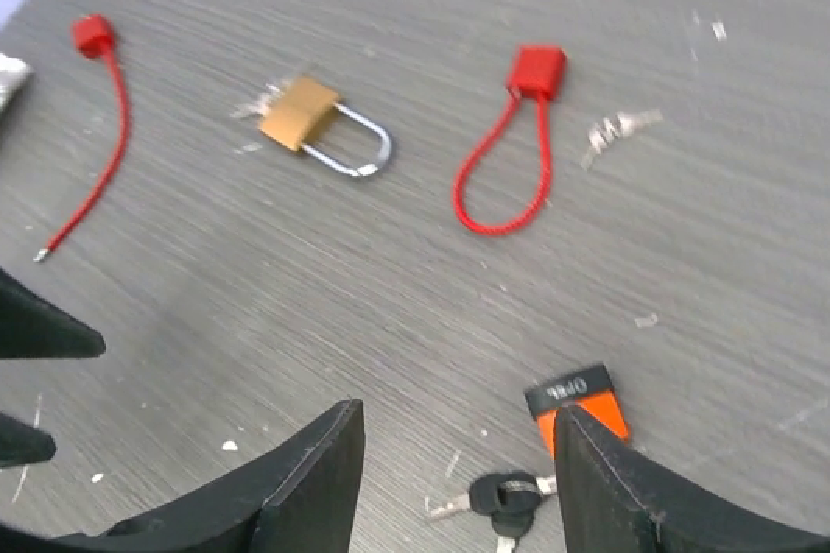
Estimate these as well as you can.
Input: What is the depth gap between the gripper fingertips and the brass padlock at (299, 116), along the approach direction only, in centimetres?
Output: Approx. 34.4 cm
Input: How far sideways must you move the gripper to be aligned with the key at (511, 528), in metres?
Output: Right 0.026 m
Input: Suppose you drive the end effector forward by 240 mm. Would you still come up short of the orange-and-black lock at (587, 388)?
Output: No
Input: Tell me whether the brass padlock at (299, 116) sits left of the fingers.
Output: Yes
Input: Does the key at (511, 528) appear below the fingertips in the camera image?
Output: Yes
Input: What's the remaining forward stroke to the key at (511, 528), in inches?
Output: Approx. 1.9 in
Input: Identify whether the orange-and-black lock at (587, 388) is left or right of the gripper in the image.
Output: Right
